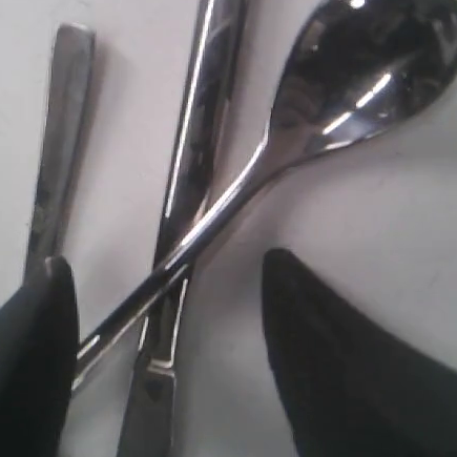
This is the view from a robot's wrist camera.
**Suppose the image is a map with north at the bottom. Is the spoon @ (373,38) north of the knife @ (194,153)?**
no

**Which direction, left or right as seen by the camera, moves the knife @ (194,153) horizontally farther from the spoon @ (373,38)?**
left

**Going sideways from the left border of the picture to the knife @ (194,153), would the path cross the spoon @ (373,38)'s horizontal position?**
no

